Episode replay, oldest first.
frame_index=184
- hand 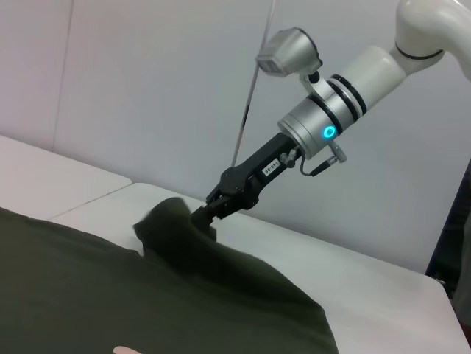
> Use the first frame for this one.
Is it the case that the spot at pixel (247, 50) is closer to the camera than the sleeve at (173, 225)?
no
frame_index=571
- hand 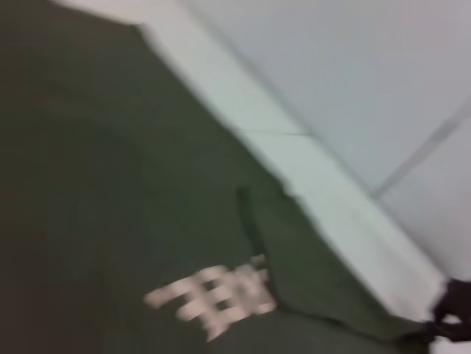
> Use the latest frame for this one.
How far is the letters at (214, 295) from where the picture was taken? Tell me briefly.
Maybe 0.396 m.
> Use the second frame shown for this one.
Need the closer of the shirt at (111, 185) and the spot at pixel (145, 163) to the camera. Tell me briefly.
The shirt at (111, 185).
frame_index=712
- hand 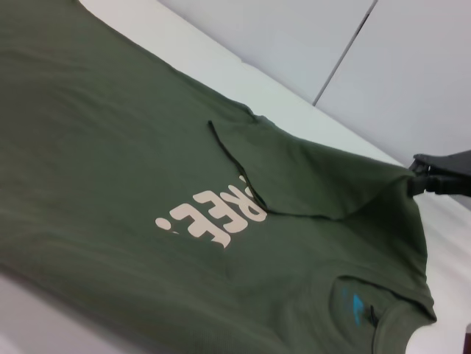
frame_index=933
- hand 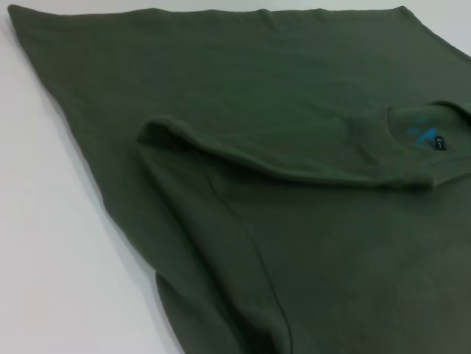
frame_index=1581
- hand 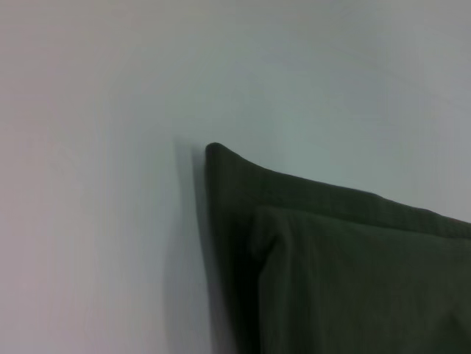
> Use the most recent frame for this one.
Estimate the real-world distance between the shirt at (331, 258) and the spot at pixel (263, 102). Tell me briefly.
Estimated: 0.113 m.
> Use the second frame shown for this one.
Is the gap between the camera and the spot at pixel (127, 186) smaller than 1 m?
yes
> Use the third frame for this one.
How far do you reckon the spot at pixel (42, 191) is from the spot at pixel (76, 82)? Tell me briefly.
Close to 0.208 m.
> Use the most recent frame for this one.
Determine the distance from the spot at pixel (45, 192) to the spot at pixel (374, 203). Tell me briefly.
0.208 m
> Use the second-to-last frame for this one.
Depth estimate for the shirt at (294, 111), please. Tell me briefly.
I'd say 0.384 m.
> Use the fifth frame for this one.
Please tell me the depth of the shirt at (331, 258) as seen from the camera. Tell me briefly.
Roughly 0.240 m.
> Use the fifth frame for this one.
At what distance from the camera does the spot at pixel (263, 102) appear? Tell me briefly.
Somewhere near 0.296 m.
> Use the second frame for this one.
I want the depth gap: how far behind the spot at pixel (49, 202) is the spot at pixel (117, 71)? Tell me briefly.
0.260 m, approximately.
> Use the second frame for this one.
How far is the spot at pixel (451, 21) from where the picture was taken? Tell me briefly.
Close to 0.764 m.
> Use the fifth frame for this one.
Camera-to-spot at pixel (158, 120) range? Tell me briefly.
Close to 0.234 m.
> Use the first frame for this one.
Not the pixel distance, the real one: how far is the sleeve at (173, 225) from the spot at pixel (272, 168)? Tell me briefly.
Somewhere around 0.145 m.
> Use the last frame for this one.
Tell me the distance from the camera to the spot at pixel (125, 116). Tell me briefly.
Roughly 0.223 m.
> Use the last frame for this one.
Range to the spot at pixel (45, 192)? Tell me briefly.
Depth: 0.180 m.
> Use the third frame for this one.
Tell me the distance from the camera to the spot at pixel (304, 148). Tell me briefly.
Around 0.579 m.
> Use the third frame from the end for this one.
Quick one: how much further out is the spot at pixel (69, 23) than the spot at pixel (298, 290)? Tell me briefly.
0.280 m more distance.
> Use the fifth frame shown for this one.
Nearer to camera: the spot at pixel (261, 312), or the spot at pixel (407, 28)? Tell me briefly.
The spot at pixel (261, 312) is nearer.
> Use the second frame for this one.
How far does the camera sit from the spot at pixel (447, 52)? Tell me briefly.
Somewhere near 0.773 m.
